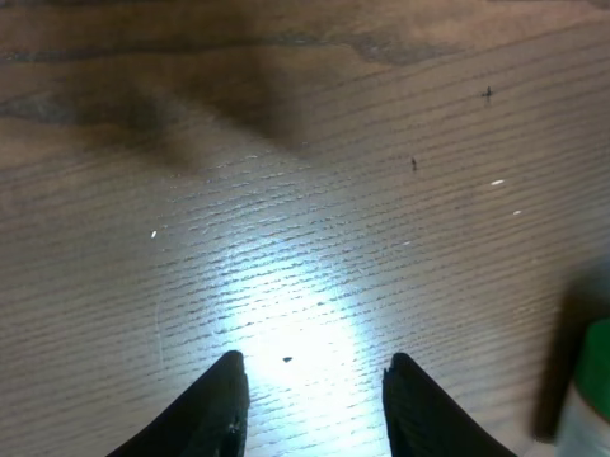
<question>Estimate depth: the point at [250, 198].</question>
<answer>Approx. 147 millimeters.</answer>
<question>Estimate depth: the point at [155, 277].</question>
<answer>Approx. 149 millimeters.</answer>
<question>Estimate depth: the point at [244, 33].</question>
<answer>Approx. 130 millimeters.</answer>
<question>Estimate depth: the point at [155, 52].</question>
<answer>Approx. 127 millimeters.</answer>
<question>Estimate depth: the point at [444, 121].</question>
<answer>Approx. 153 millimeters.</answer>
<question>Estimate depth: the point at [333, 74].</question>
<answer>Approx. 139 millimeters.</answer>
